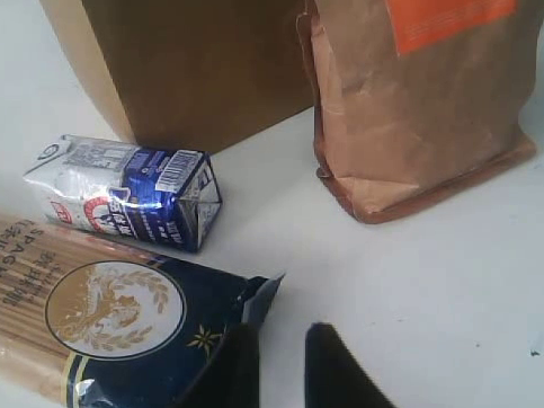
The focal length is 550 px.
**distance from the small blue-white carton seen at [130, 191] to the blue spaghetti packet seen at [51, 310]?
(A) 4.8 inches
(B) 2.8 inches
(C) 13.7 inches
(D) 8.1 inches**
B

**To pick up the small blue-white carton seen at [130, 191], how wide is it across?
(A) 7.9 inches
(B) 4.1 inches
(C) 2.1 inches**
C

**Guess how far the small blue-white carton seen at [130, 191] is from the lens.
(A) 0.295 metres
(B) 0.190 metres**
A

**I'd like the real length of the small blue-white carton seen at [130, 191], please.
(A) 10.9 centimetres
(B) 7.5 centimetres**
A

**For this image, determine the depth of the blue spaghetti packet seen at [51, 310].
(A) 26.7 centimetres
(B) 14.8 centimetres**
A

